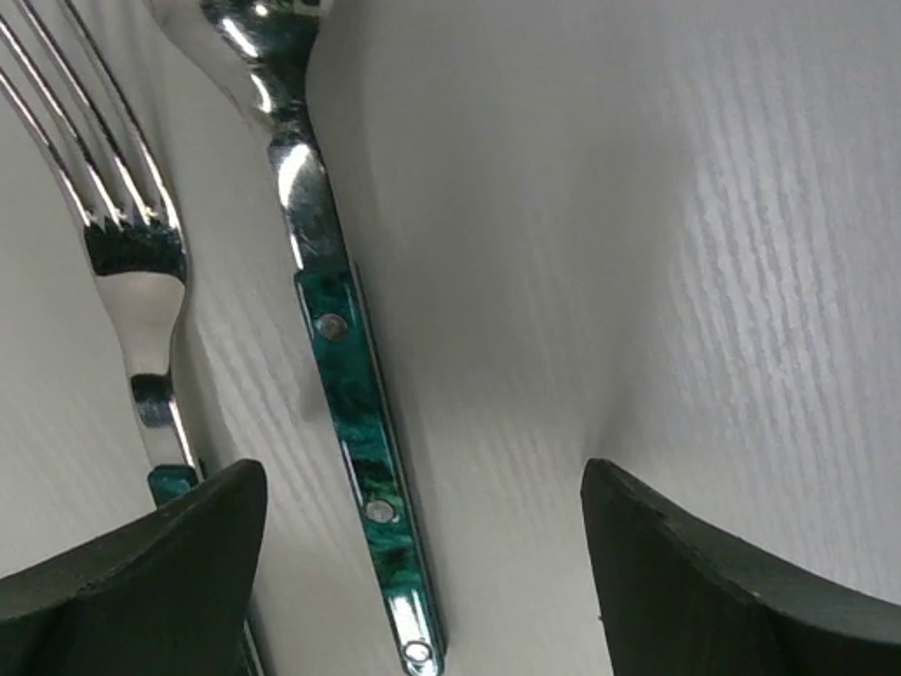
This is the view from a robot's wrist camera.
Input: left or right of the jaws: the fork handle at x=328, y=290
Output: left
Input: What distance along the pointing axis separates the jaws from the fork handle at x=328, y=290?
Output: approximately 2.1 cm
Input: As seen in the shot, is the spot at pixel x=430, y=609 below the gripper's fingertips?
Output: yes
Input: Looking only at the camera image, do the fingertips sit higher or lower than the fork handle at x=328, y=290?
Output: lower
